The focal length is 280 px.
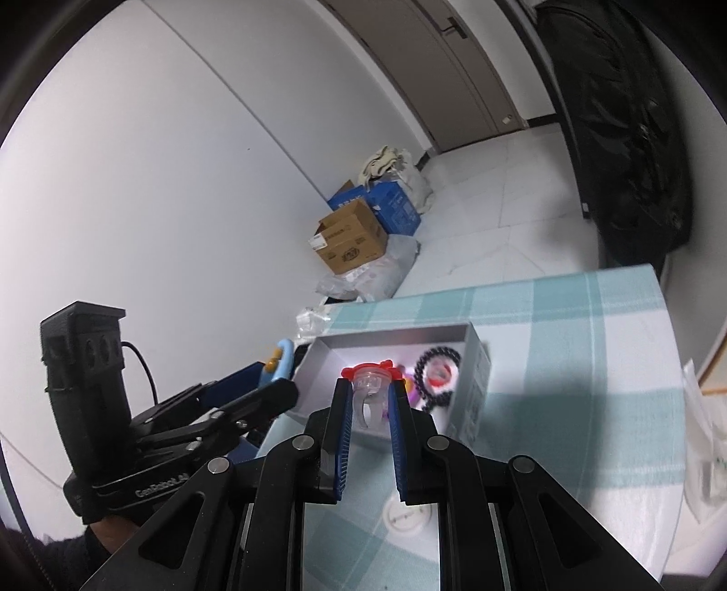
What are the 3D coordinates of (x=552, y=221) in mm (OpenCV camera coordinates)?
(705, -365, 875)

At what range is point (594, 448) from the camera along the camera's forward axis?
0.425 ft

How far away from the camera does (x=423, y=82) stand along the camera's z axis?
1674 millimetres

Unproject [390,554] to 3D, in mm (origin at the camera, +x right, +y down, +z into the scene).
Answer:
(16, 187, 158)

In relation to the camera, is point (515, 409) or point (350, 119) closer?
point (515, 409)

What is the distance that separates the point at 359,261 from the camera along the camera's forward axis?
3.880 ft

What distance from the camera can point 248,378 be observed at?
0.20 m

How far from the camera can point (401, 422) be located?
0.09 metres

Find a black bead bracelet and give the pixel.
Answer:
[439,364]

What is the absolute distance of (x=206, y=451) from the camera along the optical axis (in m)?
0.10

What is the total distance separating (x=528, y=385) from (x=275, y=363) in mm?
198

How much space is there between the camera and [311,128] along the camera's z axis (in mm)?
1265

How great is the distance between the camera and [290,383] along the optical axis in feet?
0.49

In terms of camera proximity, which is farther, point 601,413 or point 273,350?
point 273,350

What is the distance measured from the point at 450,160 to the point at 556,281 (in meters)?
2.10

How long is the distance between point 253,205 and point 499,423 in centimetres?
116.1

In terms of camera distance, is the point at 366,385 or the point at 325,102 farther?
the point at 325,102

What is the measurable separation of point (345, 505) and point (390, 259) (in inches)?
40.08

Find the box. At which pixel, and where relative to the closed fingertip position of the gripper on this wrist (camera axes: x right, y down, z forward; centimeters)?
[475,359], offset (7.9, -0.3, 7.1)
